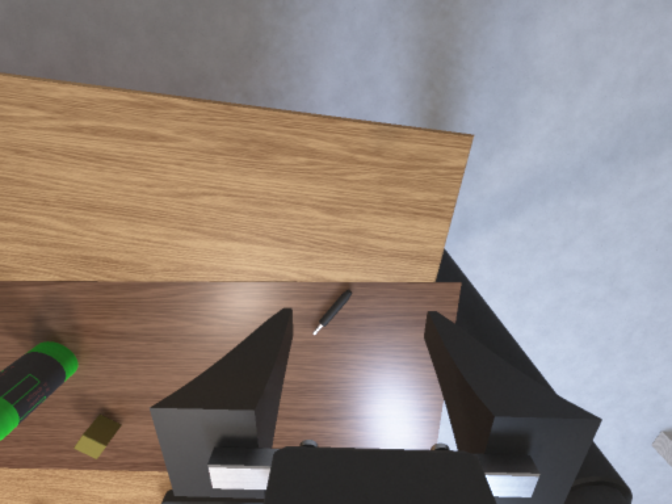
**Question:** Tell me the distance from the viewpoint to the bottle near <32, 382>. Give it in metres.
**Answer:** Approx. 0.275m.

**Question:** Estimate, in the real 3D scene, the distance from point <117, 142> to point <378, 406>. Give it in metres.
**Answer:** Approx. 0.326m.

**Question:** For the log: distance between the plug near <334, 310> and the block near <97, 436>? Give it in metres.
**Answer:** Approx. 0.280m.

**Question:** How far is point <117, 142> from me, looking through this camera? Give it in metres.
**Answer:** Approx. 0.239m.

